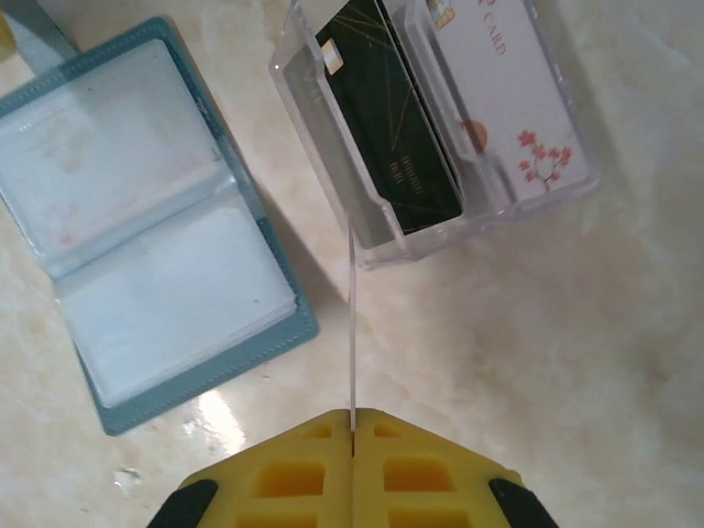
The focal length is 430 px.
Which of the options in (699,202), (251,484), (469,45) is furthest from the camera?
(699,202)

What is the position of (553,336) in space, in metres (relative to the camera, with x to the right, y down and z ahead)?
(0.098, 0.033, 0.209)

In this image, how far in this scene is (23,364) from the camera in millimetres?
206

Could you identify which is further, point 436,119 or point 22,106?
point 22,106

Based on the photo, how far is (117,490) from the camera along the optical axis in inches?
8.38

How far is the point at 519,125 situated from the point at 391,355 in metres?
0.116

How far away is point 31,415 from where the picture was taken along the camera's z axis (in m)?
0.208

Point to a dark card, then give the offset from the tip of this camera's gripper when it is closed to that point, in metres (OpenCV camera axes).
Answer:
(402, 132), offset (0.017, -0.084, 0.063)

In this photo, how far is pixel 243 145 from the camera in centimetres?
19.7

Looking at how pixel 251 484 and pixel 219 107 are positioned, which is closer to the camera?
pixel 251 484

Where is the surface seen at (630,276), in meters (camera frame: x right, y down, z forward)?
(0.134, 0.004, 0.206)

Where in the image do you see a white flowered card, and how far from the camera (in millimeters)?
[517, 99], 141 millimeters

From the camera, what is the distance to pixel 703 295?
20.8cm

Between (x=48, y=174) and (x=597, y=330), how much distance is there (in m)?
0.263

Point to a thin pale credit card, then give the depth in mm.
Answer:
[352,331], 207 mm

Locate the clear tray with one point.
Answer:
[331, 154]

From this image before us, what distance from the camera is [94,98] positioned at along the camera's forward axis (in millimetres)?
186

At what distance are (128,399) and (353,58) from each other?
0.556 feet

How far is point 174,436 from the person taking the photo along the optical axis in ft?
0.689

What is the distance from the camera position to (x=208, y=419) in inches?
8.26

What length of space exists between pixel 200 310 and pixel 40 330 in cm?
8.9
